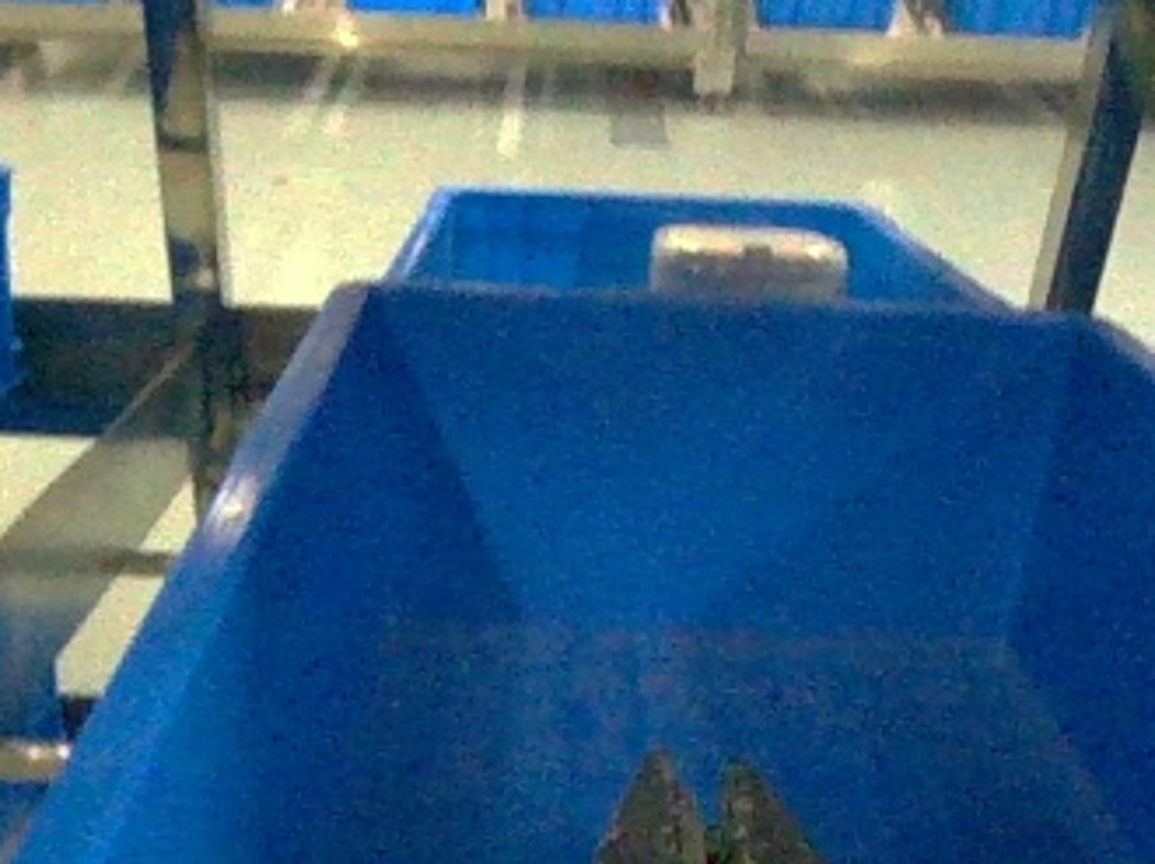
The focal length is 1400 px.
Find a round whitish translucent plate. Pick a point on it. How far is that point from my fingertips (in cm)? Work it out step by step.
Where the fingertips would meet: at (685, 797), depth: about 10.1 cm
Round whitish translucent plate: at (747, 260), depth: about 92.1 cm
Forward = object depth - fingertip depth = 92.1 - 10.1 = 82.0 cm
Right of the fingertips: about 11.4 cm
Down from the fingertips: about -16.9 cm
Distance = sqrt(forward^2 + right^2 + down^2) = sqrt(82.0^2 + 11.4^2 + (-16.9)^2) = 84.5 cm
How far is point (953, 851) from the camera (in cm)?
55.1
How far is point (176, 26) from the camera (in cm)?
96.6
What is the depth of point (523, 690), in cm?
63.9
